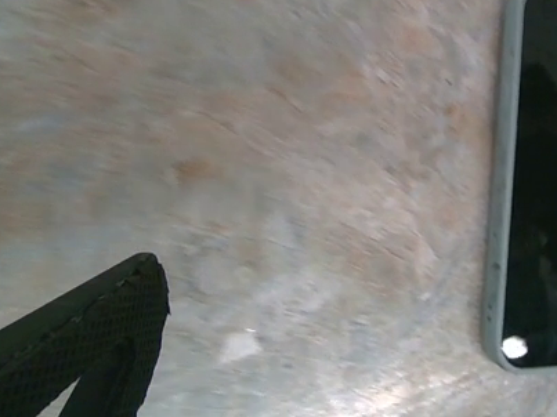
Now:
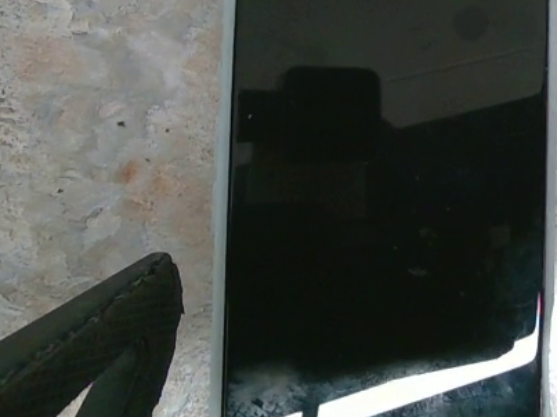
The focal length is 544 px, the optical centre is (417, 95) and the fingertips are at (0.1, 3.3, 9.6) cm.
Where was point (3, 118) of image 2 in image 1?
[393, 69]
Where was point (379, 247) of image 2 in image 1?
out of view
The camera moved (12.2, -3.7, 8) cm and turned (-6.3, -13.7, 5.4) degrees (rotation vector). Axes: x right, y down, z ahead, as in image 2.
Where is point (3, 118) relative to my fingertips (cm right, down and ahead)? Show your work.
Same point in image 1: (393, 69)
Lens distortion: small
Corrected for the turn = (393, 69) rotated by (6.3, 13.7, -5.4) degrees = (520, 3)
Disparity in x = 520 - 3 = 517 px
Pixels from centre = 520 - 417 = 103 px
Depth = (focal length * move right - pixels from centre * move ahead) / disparity = (544 * 12.2 - 103 * 8) / 517 = (6636.8 - 824) / 517 = 5812.8 / 517 = 11.2 cm
Right of the camera = (x - centre x) * depth / focal length = (3 - 417) * 11.2 / 544 = -8.5 cm
Down from the camera = (y - centre y) * depth / focal length = (118 - 95) * 11.2 / 544 = 0.5 cm
Offset = (right, down, depth) - fingertips = (-8.5, 0.5, 11.2) - (0.1, 3.3, 9.6) = (-8.6, -2.8, 1.6) cm
Between the fingers? no
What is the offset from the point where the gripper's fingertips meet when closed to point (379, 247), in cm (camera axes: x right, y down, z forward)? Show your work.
Same point in image 1: out of view, so can't triangulate
Estimated depth ~ 11.6 cm
Right of the camera = (x - centre x) * depth / focal length = (379 - 417) * 11.6 / 544 = -0.8 cm
Down from the camera = (y - centre y) * depth / focal length = (247 - 95) * 11.6 / 544 = 3.2 cm
Offset = (right, down, depth) - fingertips = (-0.8, 3.2, 11.6) - (0.1, 3.3, 9.6) = (-0.9, -0.1, 2.0) cm
Between the fingers? no
